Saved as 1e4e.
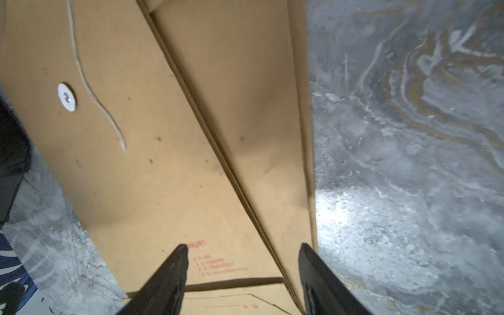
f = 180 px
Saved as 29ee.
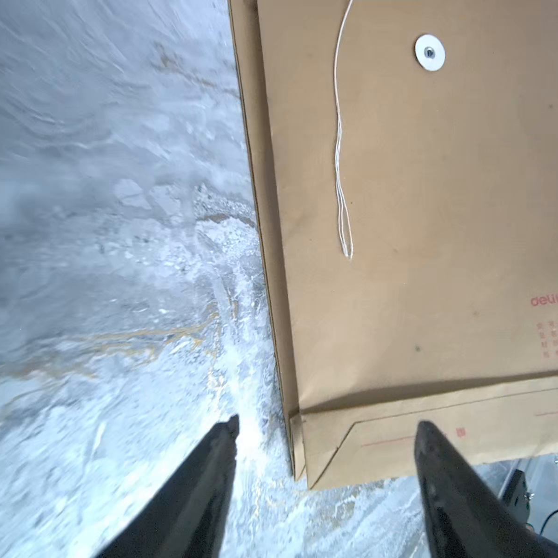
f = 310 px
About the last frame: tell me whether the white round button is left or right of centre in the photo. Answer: right
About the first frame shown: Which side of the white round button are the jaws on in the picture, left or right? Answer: right
